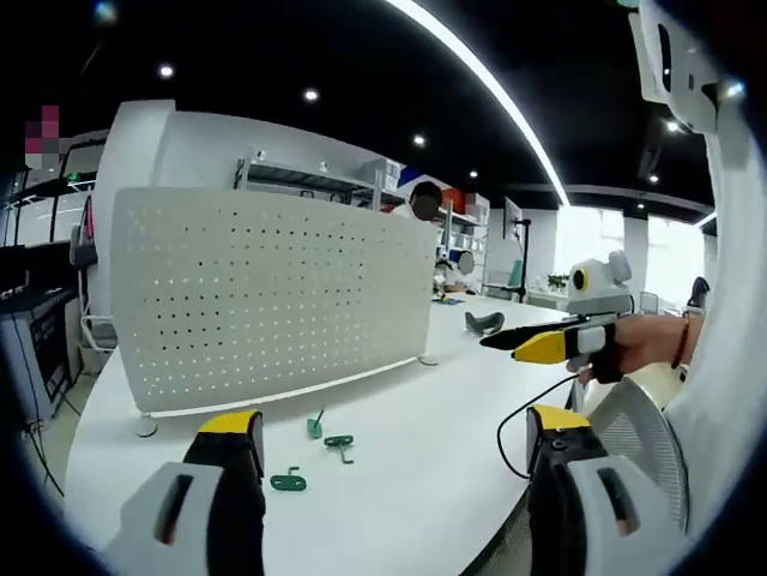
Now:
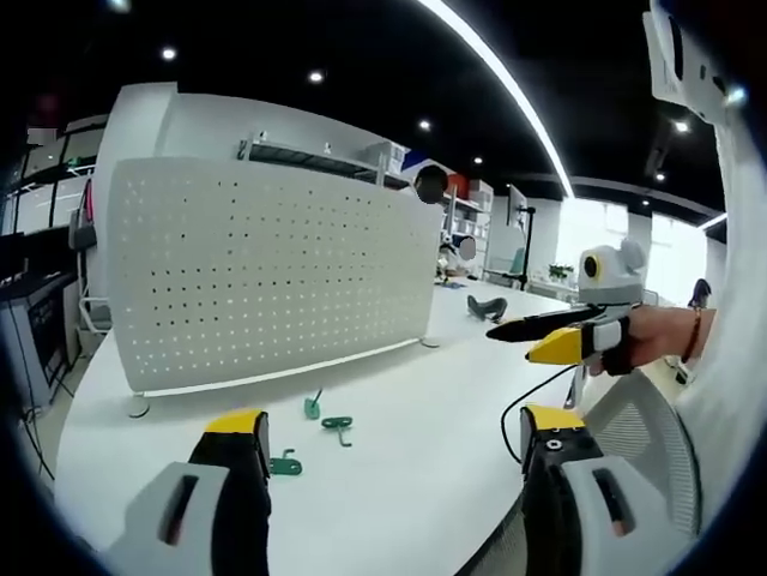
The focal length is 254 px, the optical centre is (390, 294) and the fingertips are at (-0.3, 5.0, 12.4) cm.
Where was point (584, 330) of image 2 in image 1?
[567, 333]
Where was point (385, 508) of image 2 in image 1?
[386, 520]
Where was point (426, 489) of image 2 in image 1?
[425, 501]
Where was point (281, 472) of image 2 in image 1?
[286, 488]
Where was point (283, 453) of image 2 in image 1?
[288, 470]
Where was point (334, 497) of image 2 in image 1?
[338, 511]
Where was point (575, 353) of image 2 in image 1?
[560, 354]
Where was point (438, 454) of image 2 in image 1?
[436, 468]
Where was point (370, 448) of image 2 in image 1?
[371, 464]
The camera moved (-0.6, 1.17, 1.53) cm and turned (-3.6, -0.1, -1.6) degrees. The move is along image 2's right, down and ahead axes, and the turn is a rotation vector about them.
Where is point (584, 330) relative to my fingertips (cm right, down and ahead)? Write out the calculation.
Same point in image 1: (567, 333)
Lens distortion: too large to triangulate
Depth ≈ 17.4 cm
Right of the camera ≈ 17.1 cm
Down from the camera ≈ 3.2 cm
Offset = (right, down, depth) − fingertips = (17.1, 3.2, 17.4) − (-0.3, 5.0, 12.4) = (17.4, -1.8, 5.0) cm
Between the fingers? no
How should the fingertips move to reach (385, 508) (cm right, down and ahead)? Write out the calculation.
Same point in image 1: (386, 520)
Lens distortion: too large to triangulate
Depth ≈ 19.9 cm
Right of the camera ≈ -0.5 cm
Down from the camera ≈ 22.8 cm
Offset = (right, down, depth) − fingertips = (-0.5, 22.8, 19.9) − (-0.3, 5.0, 12.4) = (-0.2, 17.8, 7.5) cm
Between the fingers? no
